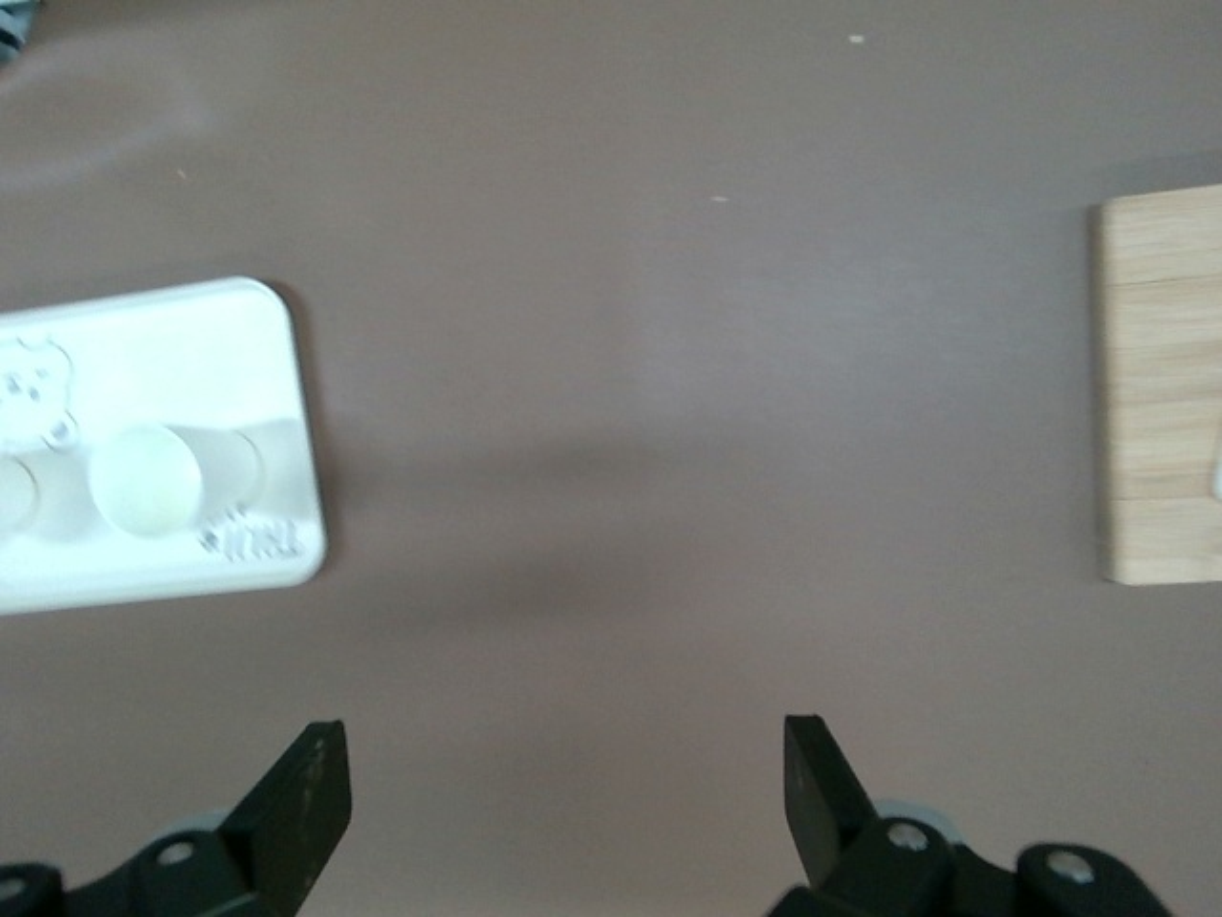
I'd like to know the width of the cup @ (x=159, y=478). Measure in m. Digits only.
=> 0.068
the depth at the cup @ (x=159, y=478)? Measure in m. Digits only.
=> 0.468
